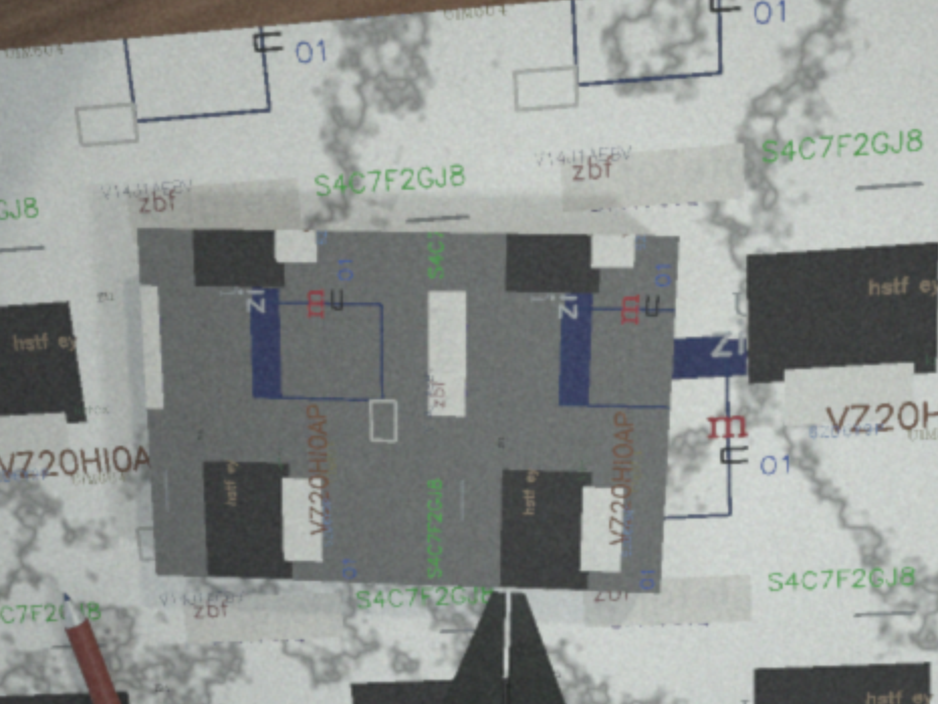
Input: For the fingertips to meet the book, what sideways, vertical and forward/back shift is required?
Output: 3.9 centimeters left, 2.9 centimeters up and 9.7 centimeters forward
Input: For the fingertips to meet the pen, what sideways, vertical and forward/back shift is required?
Output: 17.8 centimeters left, 9.2 centimeters down and 10.5 centimeters forward
Input: For the fingertips to meet the spot at pixel [293, 686], what sideways, vertical and forward/back shift is required?
Output: 9.5 centimeters left, 9.9 centimeters down and 11.2 centimeters forward
Input: Give me the fingertip distance to the spot at pixel [809, 511].
Output: 16.5 centimeters
